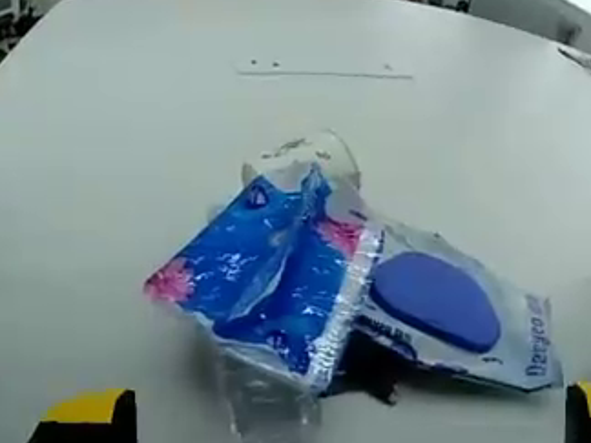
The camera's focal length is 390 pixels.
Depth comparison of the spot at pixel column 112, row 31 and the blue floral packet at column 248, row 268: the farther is the spot at pixel column 112, row 31.
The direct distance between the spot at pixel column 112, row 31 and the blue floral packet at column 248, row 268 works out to 66 centimeters.
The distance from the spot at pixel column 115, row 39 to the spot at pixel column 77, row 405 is 68 centimeters.
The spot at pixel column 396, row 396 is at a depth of 23 centimeters.
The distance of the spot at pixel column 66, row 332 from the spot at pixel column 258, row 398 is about 16 centimeters.
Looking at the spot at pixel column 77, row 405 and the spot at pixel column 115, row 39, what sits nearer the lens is the spot at pixel column 77, row 405.
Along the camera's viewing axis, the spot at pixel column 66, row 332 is 24 centimeters out.
